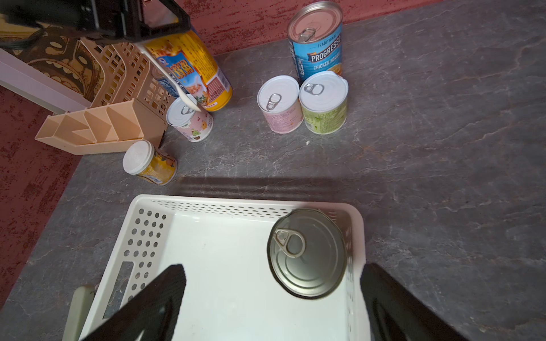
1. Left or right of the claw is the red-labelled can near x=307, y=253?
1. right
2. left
1
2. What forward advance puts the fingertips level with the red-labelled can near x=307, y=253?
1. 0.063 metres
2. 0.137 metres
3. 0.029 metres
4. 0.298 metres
1
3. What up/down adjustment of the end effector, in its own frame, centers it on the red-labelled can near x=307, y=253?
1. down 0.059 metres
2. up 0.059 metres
1
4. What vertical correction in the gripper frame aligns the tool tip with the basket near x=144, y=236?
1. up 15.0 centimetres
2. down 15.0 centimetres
2
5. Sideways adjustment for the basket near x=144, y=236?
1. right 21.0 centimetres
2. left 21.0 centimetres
2
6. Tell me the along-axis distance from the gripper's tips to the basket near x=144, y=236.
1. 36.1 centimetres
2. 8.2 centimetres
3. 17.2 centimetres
3
